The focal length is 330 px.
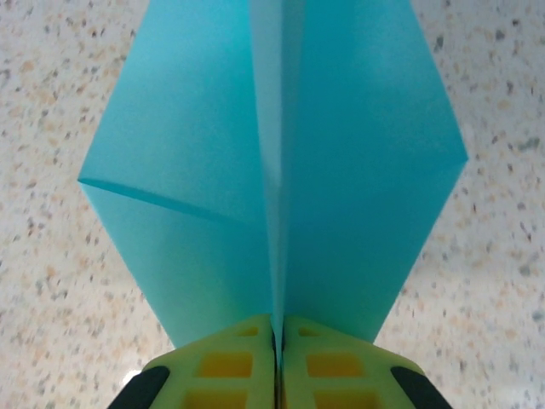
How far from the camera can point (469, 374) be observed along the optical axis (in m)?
0.12

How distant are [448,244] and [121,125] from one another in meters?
0.11

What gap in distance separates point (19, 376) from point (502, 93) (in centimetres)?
20.6

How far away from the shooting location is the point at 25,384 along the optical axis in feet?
0.42

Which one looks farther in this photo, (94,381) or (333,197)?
(94,381)

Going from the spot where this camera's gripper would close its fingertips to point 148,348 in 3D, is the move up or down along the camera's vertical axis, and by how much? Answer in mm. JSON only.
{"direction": "down", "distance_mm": 19}

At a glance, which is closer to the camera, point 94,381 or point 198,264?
point 198,264

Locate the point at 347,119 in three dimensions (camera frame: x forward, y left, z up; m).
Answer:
(0.083, -0.018, 0.022)

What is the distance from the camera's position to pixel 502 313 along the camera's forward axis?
0.389 ft

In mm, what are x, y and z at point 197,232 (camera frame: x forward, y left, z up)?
(80, 18, -6)

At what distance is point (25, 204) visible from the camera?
0.12 metres

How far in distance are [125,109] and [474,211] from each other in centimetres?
11.7

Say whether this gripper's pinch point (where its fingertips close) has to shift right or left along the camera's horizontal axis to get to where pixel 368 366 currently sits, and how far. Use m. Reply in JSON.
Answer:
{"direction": "right", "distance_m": 0.017}

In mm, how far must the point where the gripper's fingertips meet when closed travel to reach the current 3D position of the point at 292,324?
13

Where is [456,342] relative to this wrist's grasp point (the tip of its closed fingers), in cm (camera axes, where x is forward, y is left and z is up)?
(2.7, -6.5, -1.4)

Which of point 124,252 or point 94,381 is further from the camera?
point 94,381

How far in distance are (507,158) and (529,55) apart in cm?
3.5

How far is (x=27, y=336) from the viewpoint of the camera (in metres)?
0.13

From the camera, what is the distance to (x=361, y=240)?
3.17 inches

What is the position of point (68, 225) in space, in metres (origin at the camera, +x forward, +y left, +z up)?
(0.123, 0.076, -0.006)

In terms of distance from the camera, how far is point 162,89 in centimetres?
8.7

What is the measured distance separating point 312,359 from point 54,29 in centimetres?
13.9

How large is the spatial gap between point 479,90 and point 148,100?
108mm

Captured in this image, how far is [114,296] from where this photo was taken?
124 millimetres

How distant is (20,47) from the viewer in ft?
0.39
